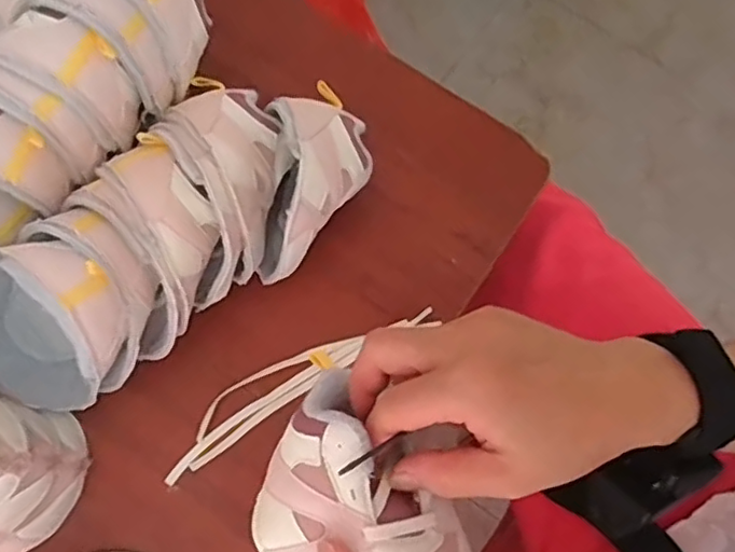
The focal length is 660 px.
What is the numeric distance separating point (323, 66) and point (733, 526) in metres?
0.433

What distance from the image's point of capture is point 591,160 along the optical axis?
3.548 feet

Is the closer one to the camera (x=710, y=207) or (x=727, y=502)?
(x=727, y=502)

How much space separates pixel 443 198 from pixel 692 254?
0.705 m

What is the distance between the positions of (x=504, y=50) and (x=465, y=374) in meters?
0.945

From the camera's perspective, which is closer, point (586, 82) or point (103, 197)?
point (103, 197)

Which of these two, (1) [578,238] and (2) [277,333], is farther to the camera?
(1) [578,238]

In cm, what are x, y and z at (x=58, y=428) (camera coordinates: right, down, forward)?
(-21.5, 10.6, 45.7)

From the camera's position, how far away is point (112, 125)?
1.487 feet

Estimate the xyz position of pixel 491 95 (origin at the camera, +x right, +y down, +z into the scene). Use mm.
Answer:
(215, -311, 1163)

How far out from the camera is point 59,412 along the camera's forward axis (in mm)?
465

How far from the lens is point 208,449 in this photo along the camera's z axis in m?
0.469

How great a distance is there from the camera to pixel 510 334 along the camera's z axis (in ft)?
0.970

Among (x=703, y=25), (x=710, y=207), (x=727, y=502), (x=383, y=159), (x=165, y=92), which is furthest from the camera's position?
(x=703, y=25)

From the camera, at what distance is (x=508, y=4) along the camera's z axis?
3.845ft

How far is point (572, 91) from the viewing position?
107.5 cm

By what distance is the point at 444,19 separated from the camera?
3.795 ft

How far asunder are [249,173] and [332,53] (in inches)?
6.08

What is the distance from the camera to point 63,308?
1.324 ft

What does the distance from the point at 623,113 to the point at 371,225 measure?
73.2 cm

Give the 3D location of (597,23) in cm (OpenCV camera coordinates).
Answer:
(39.3, -43.1, 115.7)

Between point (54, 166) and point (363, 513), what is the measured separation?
1.000 feet

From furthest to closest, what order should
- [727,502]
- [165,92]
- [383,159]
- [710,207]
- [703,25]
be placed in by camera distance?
[703,25], [710,207], [383,159], [165,92], [727,502]
